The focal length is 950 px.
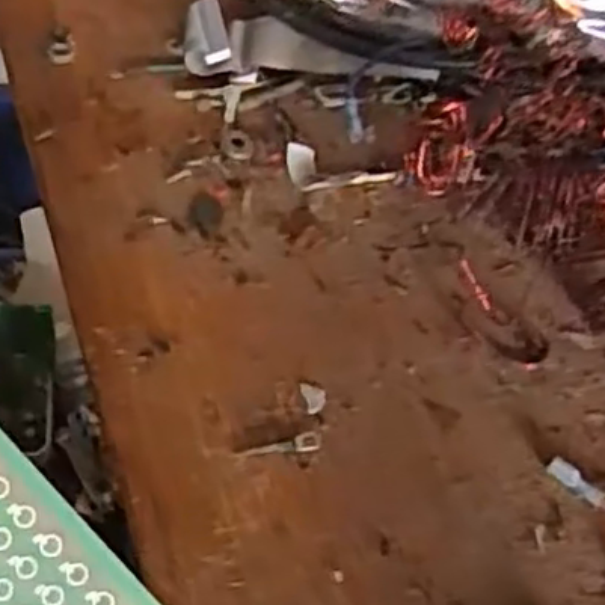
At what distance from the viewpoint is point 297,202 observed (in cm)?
48.8

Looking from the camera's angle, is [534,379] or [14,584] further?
[534,379]

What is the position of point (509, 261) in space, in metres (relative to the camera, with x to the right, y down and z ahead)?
(0.098, -0.019, 0.478)

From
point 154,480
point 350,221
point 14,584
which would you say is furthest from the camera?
point 350,221

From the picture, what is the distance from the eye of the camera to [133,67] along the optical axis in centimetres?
55.3

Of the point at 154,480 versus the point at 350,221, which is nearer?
the point at 154,480

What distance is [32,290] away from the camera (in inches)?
31.78

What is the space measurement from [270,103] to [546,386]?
222 millimetres

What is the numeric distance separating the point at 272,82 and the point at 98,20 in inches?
5.14

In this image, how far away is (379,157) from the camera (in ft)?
1.710

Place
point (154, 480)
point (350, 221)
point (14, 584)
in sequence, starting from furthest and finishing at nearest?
1. point (350, 221)
2. point (154, 480)
3. point (14, 584)

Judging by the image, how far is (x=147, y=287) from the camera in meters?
0.440

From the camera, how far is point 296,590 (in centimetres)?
34.9

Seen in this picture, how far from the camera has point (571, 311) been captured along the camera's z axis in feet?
1.513

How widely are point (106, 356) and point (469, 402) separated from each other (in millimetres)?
158

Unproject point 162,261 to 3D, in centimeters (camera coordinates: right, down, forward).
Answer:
(-6.8, -2.0, 45.4)

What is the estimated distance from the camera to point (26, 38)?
56.1 centimetres

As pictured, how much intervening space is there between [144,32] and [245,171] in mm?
144

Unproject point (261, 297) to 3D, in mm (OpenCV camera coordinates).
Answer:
(-20, -2, 446)

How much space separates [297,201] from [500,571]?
8.23 inches

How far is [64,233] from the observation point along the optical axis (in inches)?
18.20

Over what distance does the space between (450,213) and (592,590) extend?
7.78 inches

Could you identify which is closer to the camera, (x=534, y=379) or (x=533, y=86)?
(x=534, y=379)
